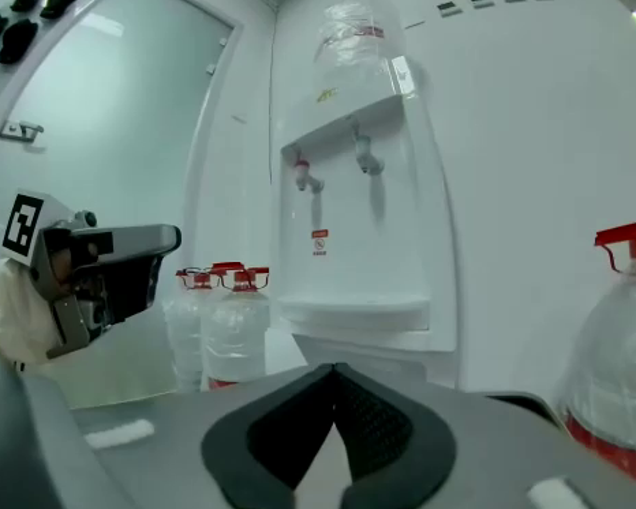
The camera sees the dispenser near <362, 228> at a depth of 30.6 cm.
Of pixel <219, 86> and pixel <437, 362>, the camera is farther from pixel <219, 86>.
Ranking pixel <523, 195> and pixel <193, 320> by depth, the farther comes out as pixel <193, 320>.
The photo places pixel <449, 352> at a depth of 19.9 cm.
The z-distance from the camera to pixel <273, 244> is 38.2 cm.
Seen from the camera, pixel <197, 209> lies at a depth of 89.1 cm.
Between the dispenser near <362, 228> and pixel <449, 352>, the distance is 20.7 cm.
